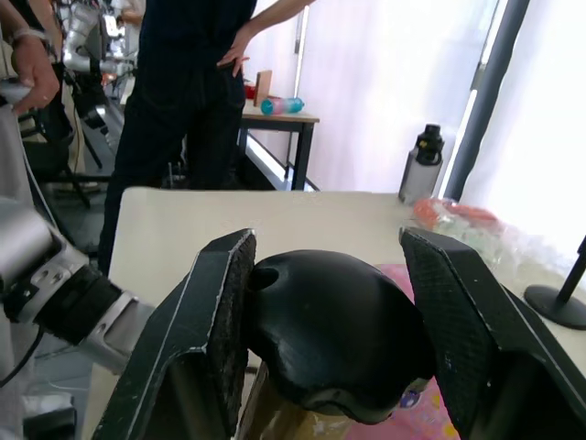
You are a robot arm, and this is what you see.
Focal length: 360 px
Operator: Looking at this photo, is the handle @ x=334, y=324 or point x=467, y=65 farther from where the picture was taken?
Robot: point x=467, y=65
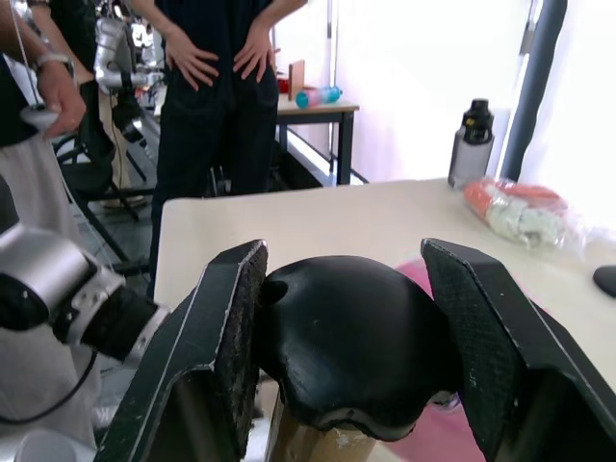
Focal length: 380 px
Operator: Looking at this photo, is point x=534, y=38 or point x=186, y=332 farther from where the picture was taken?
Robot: point x=534, y=38
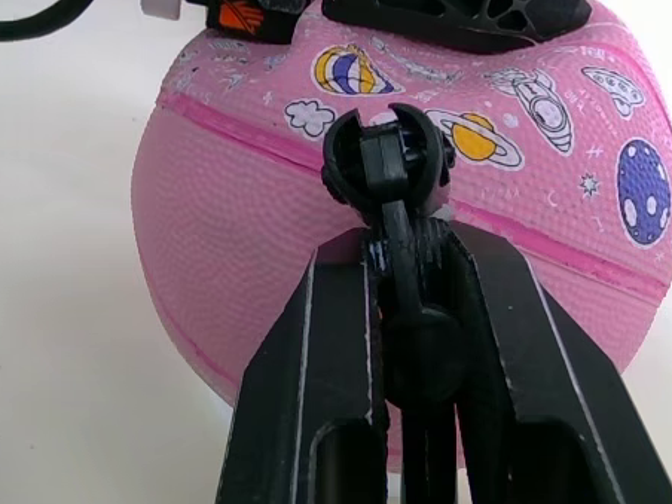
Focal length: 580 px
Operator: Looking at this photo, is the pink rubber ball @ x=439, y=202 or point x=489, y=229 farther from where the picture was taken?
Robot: point x=489, y=229
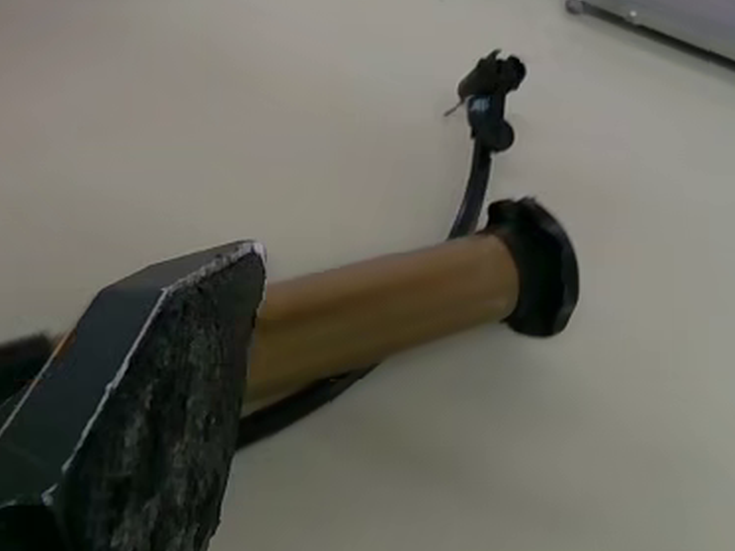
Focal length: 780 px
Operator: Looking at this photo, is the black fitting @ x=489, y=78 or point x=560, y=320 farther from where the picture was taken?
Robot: the black fitting @ x=489, y=78
